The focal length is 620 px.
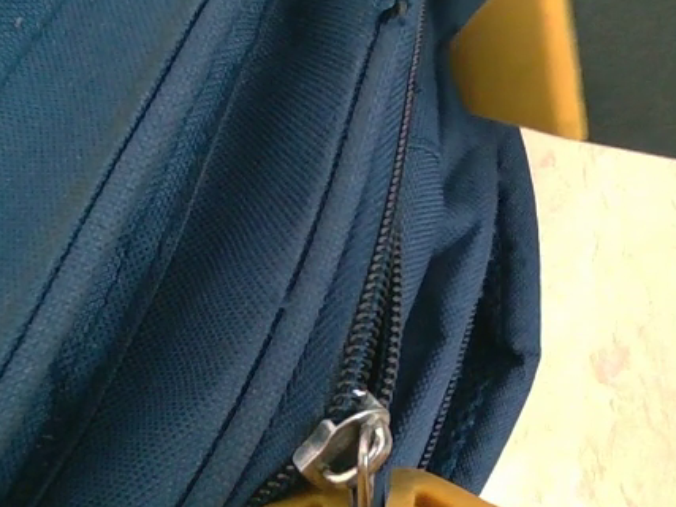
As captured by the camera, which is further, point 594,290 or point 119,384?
point 594,290

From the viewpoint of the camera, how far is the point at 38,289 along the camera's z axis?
80 mm

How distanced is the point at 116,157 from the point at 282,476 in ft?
0.160

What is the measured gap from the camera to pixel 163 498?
7.9 centimetres

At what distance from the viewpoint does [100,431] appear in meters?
0.086

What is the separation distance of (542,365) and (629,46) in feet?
0.543

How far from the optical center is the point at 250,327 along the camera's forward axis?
0.086 meters

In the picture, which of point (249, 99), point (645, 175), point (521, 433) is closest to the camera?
point (249, 99)

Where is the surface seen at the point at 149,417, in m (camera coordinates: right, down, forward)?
(-0.026, 0.022, 0.084)

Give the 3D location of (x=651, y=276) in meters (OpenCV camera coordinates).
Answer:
(0.145, 0.011, 0.279)

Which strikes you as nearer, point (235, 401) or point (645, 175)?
point (235, 401)

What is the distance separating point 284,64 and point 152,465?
6.3 centimetres

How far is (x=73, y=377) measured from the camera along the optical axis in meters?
0.085

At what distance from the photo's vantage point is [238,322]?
86mm

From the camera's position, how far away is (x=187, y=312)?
89 millimetres

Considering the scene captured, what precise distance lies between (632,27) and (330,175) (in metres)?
0.058

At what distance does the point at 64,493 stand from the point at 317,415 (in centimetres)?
3.6

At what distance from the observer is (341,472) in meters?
0.082

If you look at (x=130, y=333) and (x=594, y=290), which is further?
(x=594, y=290)

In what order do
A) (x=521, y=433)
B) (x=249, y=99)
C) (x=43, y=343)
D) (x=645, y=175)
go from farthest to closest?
(x=645, y=175)
(x=521, y=433)
(x=249, y=99)
(x=43, y=343)

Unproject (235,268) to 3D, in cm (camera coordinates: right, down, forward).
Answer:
(-1.5, 0.2, 9.0)

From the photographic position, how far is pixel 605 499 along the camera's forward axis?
236mm

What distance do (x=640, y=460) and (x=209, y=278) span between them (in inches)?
9.00
